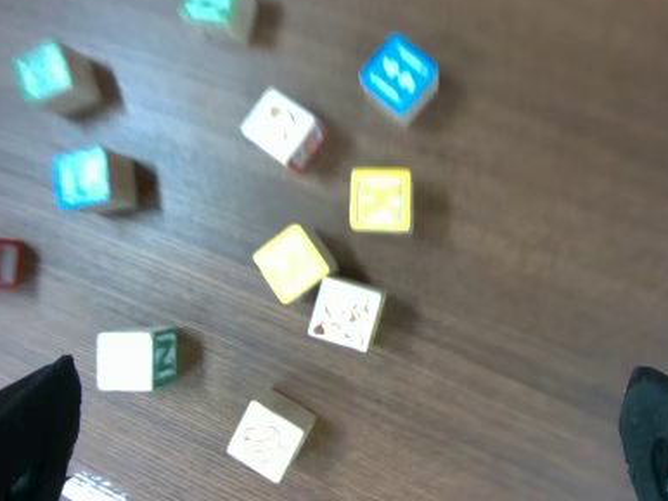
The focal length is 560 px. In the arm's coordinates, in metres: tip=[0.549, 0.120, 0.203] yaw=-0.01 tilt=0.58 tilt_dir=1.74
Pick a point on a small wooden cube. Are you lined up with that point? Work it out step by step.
Small wooden cube: pixel (277, 422)
Where the gripper would land: (397, 308)
Offset right in the image: about -0.058 m
Offset up in the image: about -0.055 m
Image right, in the arm's axes = (cos(yaw), sin(yaw)) = (cos(-0.01), sin(-0.01)) = (1.000, -0.010)
Image up, in the arm's axes = (-sin(yaw), cos(yaw)) = (0.010, 1.000)
Move = offset right * image right + offset up * image up = -0.058 * (1.000, -0.010) + (-0.055) * (0.010, 1.000) = (-0.059, -0.054) m
Target = tip + move = (0.549, 0.120) + (-0.059, -0.054) = (0.490, 0.066) m
Distance to move = sqrt((-0.059)^2 + (-0.054)^2) = 0.080 m
Lined up (within 0.02 m)? 0.080 >= 0.02, so no
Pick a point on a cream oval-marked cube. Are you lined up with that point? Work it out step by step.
Cream oval-marked cube: pixel (346, 312)
Where the gripper would land: (397, 308)
Offset right in the image: about -0.024 m
Offset up in the image: about 0.000 m
Image right, in the arm's axes = (cos(yaw), sin(yaw)) = (cos(-0.01), sin(-0.01)) = (1.000, -0.010)
Image up, in the arm's axes = (-sin(yaw), cos(yaw)) = (0.010, 1.000)
Move = offset right * image right + offset up * image up = -0.024 * (1.000, -0.010) + 0.000 * (0.010, 1.000) = (-0.024, 0.000) m
Target = tip + move = (0.549, 0.120) + (-0.024, 0.000) = (0.525, 0.120) m
Distance to move = sqrt((-0.024)^2 + 0.000^2) = 0.024 m
Lined up (within 0.02 m)? 0.024 >= 0.02, so no
